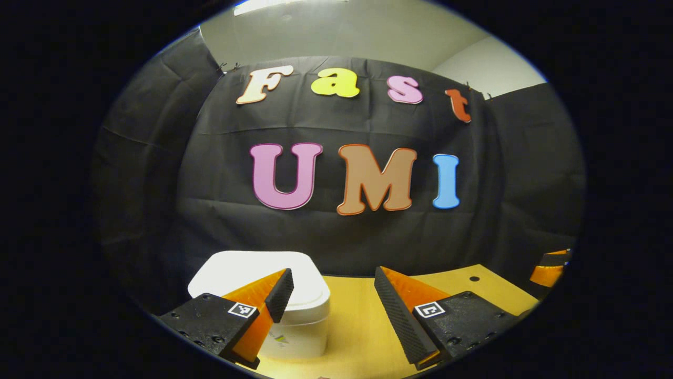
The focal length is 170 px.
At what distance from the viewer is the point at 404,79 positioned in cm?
61.5

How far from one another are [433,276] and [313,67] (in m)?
1.30

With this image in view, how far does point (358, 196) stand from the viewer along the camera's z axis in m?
0.63

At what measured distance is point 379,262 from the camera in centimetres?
66.9

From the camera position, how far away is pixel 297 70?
0.64 m

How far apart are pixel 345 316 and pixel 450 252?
58.9cm

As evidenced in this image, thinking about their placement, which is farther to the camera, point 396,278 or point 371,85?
point 371,85

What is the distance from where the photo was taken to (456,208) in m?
0.61

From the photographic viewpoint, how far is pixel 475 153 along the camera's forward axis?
583 millimetres

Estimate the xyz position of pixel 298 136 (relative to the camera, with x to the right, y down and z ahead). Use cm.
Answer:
(-15.6, -25.6, 63.6)

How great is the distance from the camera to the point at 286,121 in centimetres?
63.6

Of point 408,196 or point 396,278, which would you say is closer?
point 396,278

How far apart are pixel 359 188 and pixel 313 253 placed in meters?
0.37

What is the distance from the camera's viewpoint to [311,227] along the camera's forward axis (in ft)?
2.14

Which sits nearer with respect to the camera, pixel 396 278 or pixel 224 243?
pixel 396 278

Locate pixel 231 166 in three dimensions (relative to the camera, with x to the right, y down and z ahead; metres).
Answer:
(-0.472, -0.125, 0.637)

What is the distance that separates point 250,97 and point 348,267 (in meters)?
1.04
